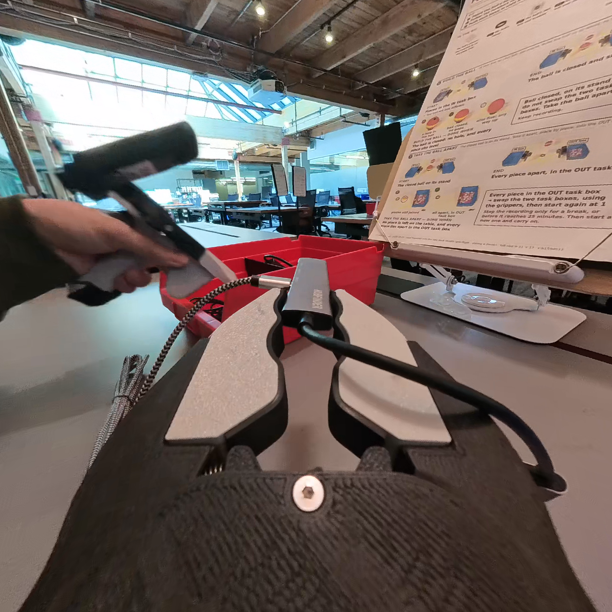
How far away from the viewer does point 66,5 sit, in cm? 351.6 centimeters
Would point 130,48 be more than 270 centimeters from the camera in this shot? yes
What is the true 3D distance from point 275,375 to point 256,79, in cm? 619.7 centimeters
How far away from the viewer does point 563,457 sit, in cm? 18.3 centimeters
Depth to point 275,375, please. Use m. 0.080 meters
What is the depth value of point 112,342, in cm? 36.2 centimeters
